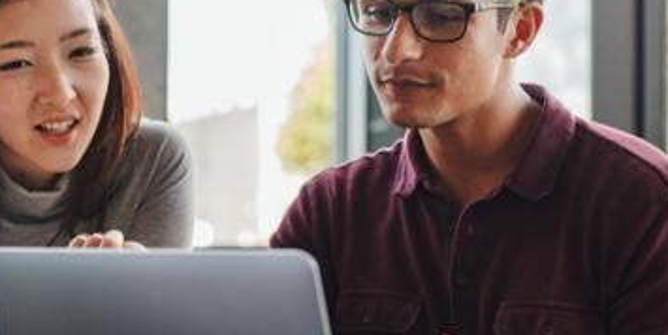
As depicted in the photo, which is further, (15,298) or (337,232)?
(337,232)

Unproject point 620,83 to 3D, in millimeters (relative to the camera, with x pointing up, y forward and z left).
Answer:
(182, 2952, -623)

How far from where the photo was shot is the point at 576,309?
5.90 ft

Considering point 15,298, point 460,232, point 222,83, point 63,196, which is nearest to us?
point 15,298

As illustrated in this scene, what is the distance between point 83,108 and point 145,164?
6.3 inches

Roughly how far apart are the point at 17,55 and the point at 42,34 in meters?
0.05

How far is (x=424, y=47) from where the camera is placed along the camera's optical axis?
1.92 m

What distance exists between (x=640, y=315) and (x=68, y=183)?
3.19 feet

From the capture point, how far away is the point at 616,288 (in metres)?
1.78

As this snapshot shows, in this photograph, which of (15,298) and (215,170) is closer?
(15,298)

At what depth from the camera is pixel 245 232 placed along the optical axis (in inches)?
150

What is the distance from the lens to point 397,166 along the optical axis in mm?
2012

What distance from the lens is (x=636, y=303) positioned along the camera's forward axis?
5.72ft

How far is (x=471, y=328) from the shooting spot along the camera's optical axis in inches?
73.5

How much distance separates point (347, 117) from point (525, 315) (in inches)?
81.6

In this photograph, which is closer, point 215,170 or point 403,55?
point 403,55

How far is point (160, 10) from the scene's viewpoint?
3.35 metres

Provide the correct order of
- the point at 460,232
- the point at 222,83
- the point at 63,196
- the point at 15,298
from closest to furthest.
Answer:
1. the point at 15,298
2. the point at 460,232
3. the point at 63,196
4. the point at 222,83

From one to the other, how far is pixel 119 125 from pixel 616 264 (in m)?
0.88

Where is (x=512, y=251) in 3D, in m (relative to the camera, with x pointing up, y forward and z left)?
(-0.11, 1.87, -0.24)

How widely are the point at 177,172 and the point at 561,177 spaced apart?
2.28 feet

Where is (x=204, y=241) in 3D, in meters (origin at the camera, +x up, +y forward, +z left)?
(-0.20, 3.74, 0.35)

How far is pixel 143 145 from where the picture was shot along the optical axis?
7.49ft
